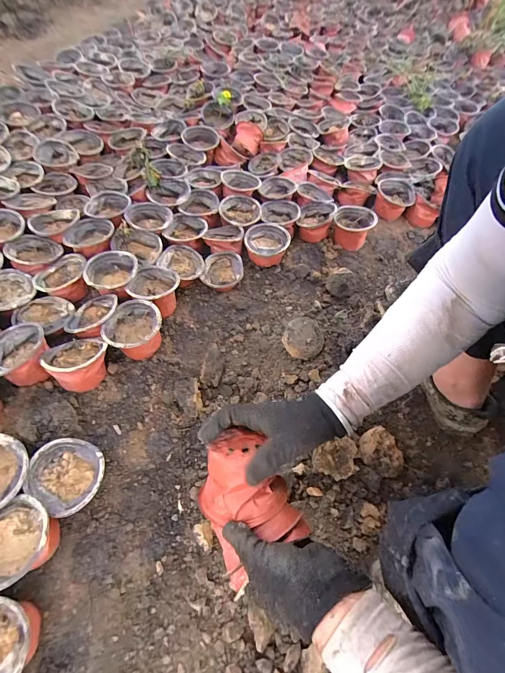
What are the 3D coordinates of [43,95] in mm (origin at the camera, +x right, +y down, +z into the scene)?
(-610, -705, 967)

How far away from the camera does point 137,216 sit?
75.5 centimetres

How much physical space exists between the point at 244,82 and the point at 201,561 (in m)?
1.394

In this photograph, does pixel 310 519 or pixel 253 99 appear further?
pixel 253 99

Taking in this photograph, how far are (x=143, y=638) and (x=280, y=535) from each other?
243 millimetres

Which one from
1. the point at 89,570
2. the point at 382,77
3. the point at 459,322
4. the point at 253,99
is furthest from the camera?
the point at 382,77

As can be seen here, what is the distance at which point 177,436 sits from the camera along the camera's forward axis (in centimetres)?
53.7

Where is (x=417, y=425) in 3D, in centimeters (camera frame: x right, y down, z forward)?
(28.4, 15.2, 56.9)

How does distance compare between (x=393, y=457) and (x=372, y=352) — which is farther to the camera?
(x=393, y=457)

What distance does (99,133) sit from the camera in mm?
938

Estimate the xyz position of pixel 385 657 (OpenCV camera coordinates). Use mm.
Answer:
(90, 217, 224)

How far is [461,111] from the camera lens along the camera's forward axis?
1186 mm

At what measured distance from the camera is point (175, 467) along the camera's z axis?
19.89 inches

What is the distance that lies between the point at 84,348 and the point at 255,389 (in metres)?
0.299

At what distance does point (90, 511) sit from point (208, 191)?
0.700m

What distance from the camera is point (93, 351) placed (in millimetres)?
563

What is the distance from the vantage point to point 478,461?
54.1 cm

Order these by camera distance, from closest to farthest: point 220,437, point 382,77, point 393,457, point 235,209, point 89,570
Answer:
point 220,437, point 89,570, point 393,457, point 235,209, point 382,77

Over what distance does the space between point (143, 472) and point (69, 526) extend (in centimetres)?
11.3

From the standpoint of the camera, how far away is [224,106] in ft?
3.324

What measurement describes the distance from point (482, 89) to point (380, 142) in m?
0.774

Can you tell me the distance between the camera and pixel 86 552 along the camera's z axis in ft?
1.450

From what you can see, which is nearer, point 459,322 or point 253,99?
point 459,322
